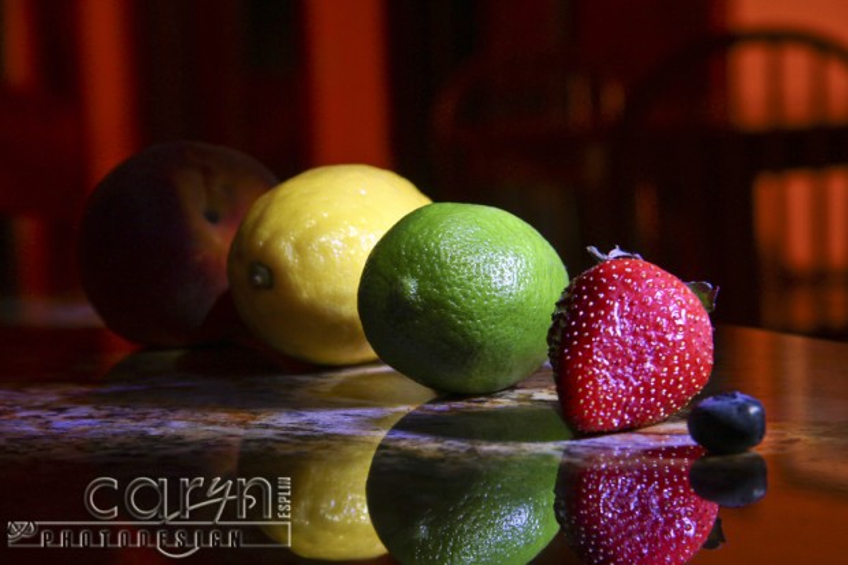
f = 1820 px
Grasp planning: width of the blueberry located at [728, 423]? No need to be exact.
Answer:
17 millimetres
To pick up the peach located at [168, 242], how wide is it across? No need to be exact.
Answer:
67 millimetres
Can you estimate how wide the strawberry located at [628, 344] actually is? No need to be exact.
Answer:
39 millimetres
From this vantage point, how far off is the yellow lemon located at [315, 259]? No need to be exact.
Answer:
527 millimetres
